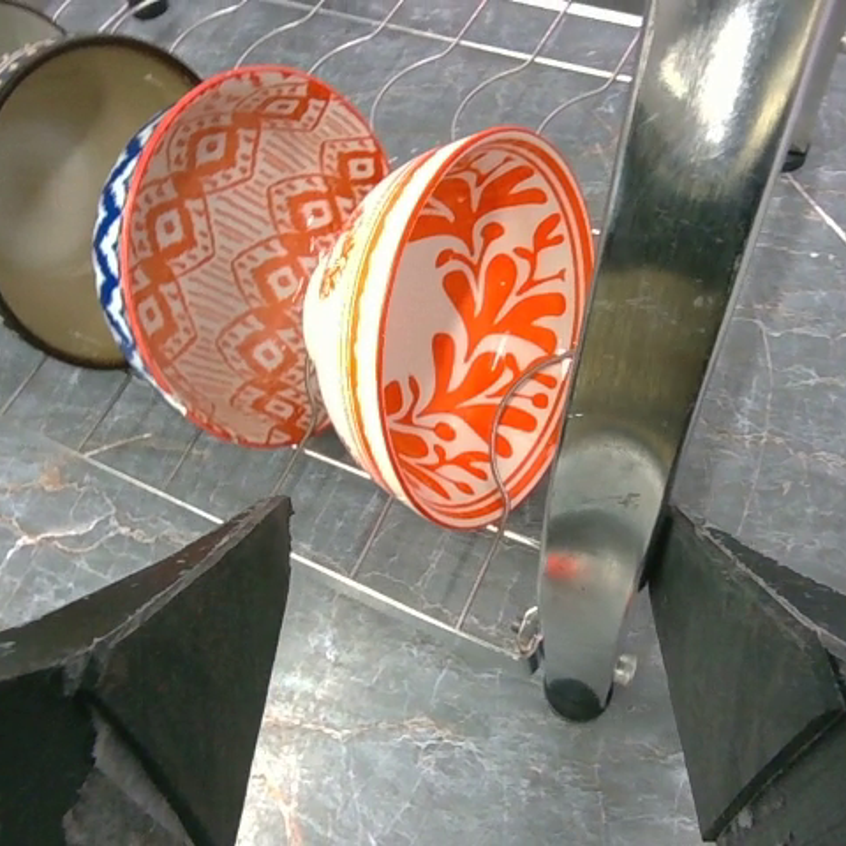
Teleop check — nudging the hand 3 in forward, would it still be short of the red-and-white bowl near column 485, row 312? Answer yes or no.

yes

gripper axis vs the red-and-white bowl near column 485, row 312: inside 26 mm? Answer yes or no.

no

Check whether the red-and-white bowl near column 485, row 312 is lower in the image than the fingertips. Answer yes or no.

no

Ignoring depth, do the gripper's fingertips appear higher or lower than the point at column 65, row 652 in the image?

higher

